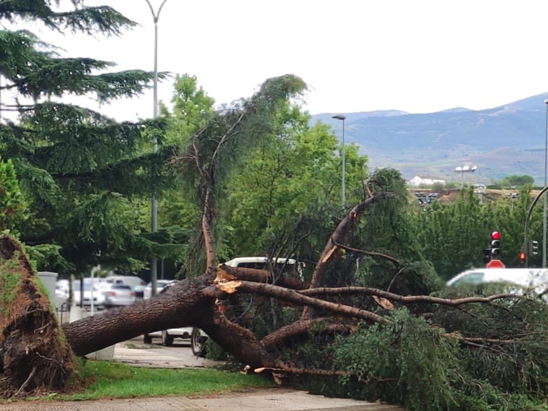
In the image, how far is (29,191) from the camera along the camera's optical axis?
102 ft

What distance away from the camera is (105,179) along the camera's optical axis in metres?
33.1

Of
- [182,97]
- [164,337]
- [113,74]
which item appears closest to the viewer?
[164,337]

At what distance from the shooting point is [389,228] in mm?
15038

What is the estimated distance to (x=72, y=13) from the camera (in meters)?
32.6

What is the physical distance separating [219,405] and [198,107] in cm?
4210

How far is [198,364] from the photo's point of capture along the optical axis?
1742cm

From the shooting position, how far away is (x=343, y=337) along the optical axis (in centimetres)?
1319

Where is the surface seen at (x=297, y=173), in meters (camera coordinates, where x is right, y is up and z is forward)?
(1.22, 1.64, 50.65)

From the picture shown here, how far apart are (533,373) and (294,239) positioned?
455 centimetres

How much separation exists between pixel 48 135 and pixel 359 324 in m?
21.4

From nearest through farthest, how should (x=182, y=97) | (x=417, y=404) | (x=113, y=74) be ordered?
1. (x=417, y=404)
2. (x=113, y=74)
3. (x=182, y=97)

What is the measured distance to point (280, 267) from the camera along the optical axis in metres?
15.2

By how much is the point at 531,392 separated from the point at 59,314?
788 centimetres

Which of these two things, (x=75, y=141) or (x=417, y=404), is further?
(x=75, y=141)

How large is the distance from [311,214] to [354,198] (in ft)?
2.60

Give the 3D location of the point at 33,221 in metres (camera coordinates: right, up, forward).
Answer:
(-7.54, -0.53, 32.29)

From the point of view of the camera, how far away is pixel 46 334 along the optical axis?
12652mm

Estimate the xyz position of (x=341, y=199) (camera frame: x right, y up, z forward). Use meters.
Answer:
(1.12, 0.10, 16.51)

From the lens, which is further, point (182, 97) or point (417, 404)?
point (182, 97)

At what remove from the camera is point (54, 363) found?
12774 mm

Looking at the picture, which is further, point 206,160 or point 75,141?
point 75,141

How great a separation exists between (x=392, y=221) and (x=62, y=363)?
5.25m
